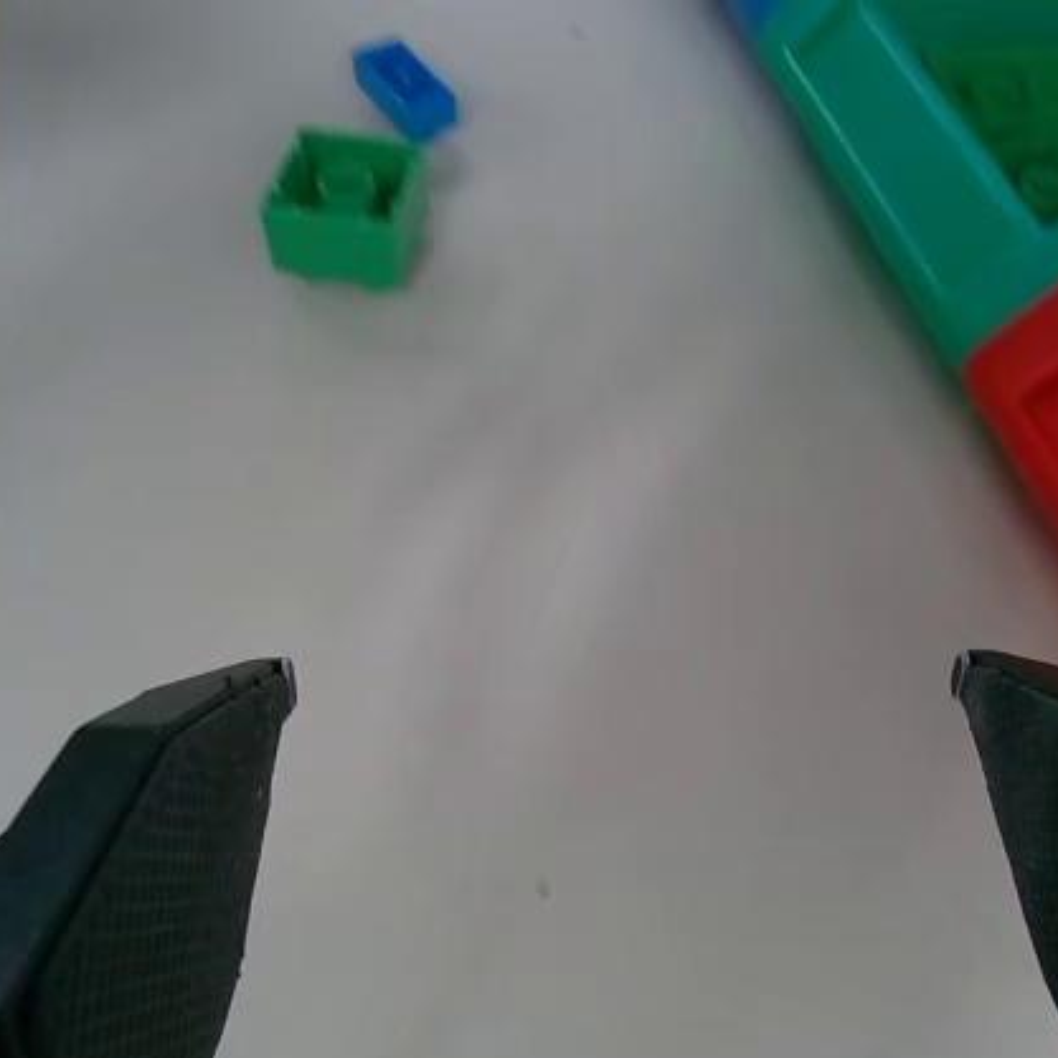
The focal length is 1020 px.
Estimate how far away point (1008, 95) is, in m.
0.26
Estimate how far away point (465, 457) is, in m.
0.22
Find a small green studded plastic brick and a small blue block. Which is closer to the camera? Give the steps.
Small green studded plastic brick: pixel (346, 204), depth ≈ 23.5 cm
Small blue block: pixel (412, 100), depth ≈ 26.7 cm
Depths: 23.5 < 26.7
Closer: small green studded plastic brick
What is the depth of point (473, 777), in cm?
18.2
